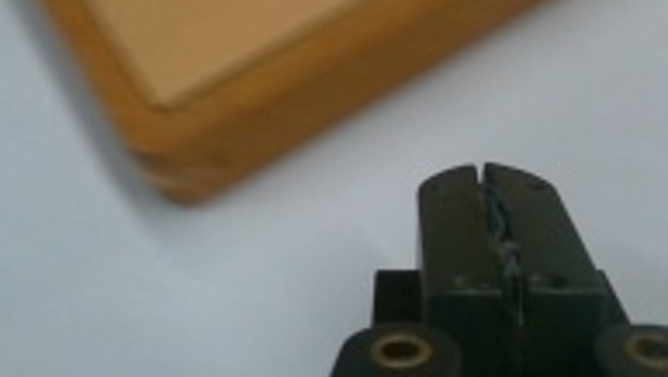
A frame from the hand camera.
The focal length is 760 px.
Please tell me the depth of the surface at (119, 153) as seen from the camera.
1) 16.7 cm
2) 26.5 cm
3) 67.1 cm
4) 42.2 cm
1
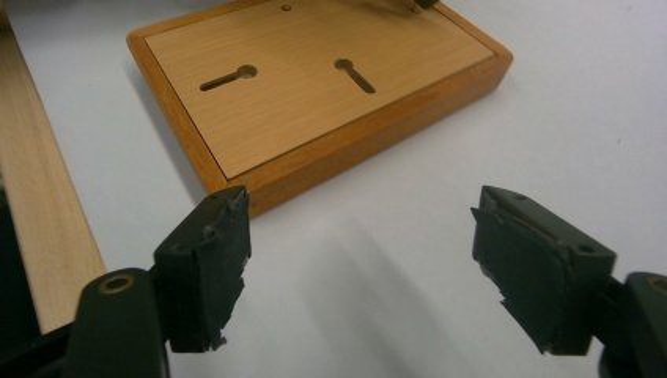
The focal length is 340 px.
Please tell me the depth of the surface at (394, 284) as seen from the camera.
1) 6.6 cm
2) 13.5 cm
2
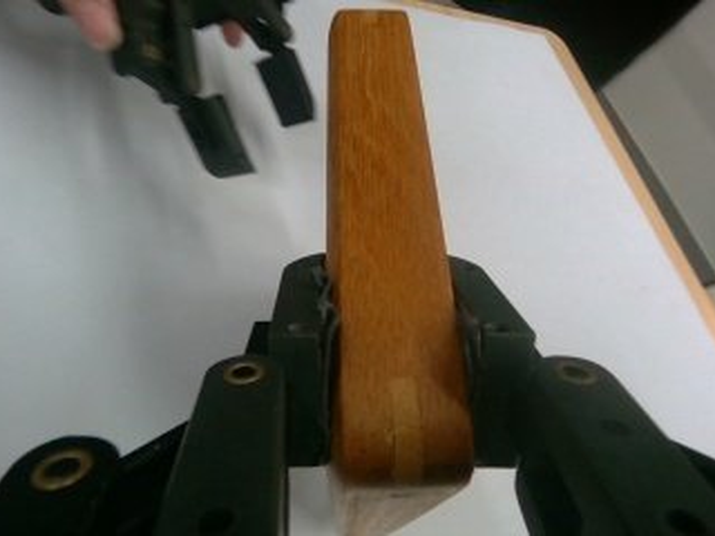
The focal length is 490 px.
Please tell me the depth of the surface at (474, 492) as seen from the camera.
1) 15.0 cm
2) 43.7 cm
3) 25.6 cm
3
